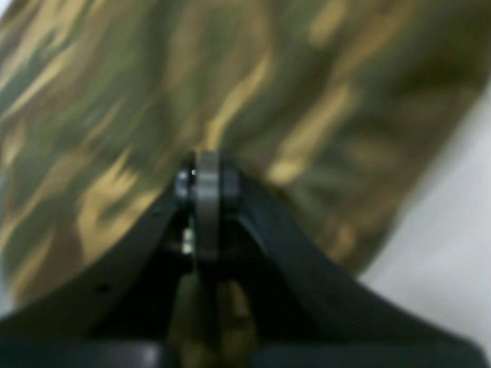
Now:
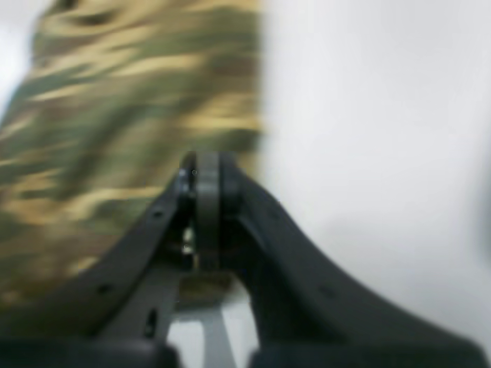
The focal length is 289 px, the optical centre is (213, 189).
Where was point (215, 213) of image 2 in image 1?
on the gripper
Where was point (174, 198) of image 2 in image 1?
on the gripper
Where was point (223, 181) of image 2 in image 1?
on the gripper
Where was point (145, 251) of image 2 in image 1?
on the gripper
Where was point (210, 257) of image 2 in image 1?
on the gripper
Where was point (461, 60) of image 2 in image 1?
out of view
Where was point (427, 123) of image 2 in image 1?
out of view
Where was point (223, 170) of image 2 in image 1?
on the gripper
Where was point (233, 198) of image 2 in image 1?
on the gripper
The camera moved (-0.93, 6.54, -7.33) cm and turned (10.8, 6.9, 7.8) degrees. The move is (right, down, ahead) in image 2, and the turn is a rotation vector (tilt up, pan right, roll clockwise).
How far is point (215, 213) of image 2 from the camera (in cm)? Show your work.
In image 1: it moves with the camera, so can't triangulate
Depth by eye ~ 9.2 cm
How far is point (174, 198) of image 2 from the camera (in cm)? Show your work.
In image 1: it moves with the camera, so can't triangulate
Depth by eye ~ 9.2 cm
